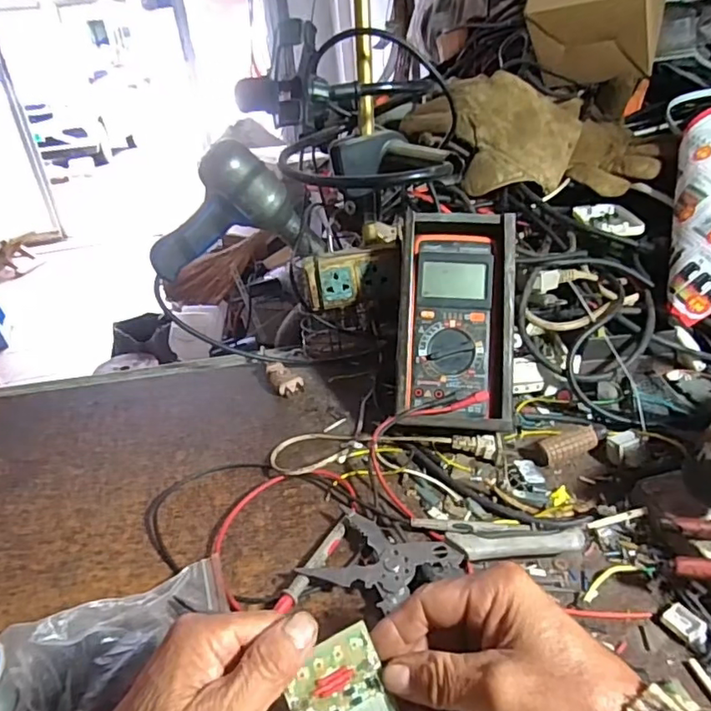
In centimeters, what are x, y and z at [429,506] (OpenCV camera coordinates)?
(6.1, 12.6, 46.6)

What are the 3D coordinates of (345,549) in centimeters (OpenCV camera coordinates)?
(-0.7, 15.1, 43.6)

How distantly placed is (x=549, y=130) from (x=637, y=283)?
23.8cm

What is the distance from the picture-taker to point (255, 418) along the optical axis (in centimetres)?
58.8

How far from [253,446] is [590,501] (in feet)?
1.004

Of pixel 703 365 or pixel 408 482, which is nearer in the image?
pixel 408 482

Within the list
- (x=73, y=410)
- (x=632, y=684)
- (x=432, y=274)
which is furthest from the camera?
(x=73, y=410)

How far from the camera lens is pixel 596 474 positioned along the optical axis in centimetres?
49.1

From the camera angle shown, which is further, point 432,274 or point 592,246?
point 592,246

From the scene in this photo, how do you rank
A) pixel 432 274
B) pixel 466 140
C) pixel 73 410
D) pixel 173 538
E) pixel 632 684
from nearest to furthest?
pixel 632 684, pixel 173 538, pixel 432 274, pixel 73 410, pixel 466 140

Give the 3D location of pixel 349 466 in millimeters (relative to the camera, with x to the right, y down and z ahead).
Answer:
(-6, 103, 518)

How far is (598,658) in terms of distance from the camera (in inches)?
10.25

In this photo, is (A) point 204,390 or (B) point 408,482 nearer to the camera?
(B) point 408,482

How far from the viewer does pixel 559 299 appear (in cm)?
60.8

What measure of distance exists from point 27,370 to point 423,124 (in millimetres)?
2498

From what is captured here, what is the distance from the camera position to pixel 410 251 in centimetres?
53.6

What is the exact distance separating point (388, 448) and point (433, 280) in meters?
0.167

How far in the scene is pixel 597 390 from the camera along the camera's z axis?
580 millimetres

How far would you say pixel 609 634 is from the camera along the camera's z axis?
1.202ft

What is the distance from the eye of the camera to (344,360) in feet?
2.221

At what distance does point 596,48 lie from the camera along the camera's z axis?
74.7 centimetres

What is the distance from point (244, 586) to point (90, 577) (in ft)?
0.395

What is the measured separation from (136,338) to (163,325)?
0.109 m
